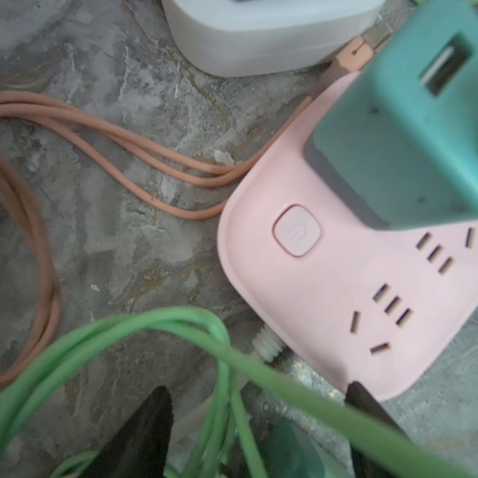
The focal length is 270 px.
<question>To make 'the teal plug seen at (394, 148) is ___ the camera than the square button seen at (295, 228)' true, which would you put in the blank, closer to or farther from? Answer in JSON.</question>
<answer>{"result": "closer to"}</answer>
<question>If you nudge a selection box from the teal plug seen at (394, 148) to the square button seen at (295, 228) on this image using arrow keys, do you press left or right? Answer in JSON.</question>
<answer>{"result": "left"}</answer>
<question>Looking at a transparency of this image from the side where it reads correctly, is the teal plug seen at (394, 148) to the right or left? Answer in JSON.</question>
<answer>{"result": "right"}</answer>
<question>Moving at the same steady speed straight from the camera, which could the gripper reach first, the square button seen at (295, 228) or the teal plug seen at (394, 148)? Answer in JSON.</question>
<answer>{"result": "the teal plug"}</answer>
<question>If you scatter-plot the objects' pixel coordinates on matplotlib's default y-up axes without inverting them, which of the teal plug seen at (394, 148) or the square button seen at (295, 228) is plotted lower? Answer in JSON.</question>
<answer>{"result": "the teal plug"}</answer>
